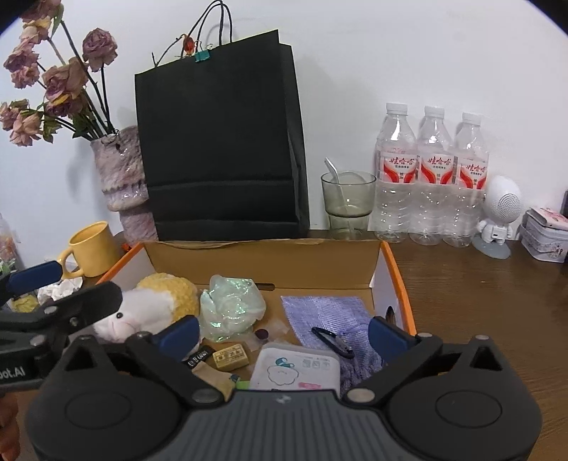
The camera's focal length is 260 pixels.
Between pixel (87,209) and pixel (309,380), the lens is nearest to pixel (309,380).
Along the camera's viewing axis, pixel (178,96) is 31 centimetres out.
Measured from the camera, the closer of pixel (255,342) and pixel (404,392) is pixel (404,392).
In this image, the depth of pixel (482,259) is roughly 35 centimetres.
